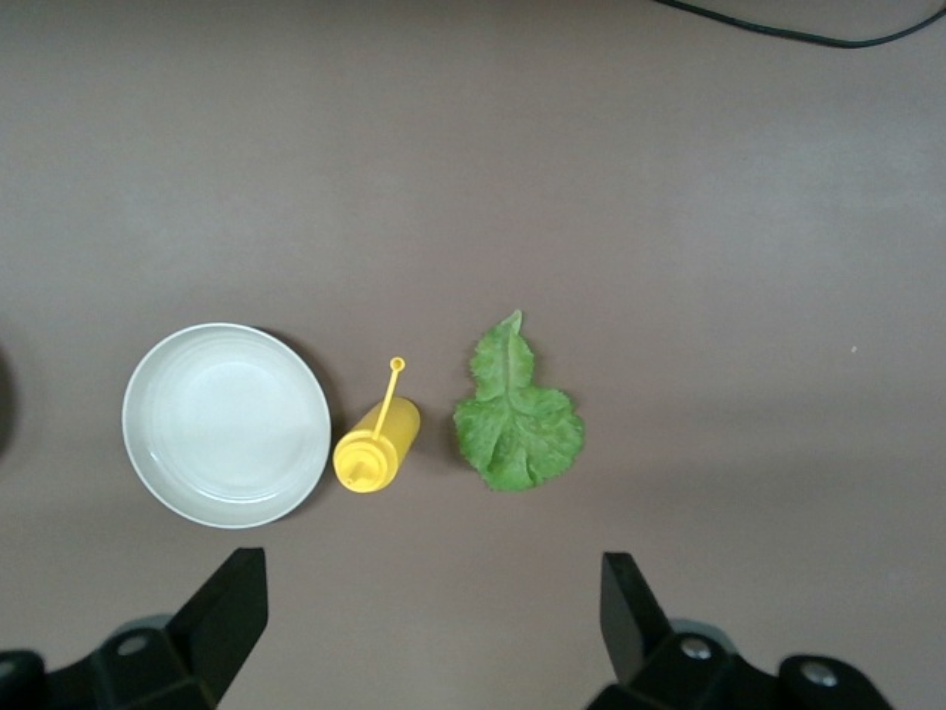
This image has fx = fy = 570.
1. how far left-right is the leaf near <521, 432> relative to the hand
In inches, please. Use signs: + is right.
2.2
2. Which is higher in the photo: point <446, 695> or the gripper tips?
the gripper tips
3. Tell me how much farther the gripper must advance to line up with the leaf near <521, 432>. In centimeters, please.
36.9
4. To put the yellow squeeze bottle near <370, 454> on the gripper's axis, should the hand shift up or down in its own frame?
down
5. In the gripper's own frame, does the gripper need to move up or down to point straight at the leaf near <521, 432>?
down
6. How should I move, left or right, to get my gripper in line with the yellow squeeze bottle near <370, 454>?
left
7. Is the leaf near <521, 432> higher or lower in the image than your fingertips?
higher
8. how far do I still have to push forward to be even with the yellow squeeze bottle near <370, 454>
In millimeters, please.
237
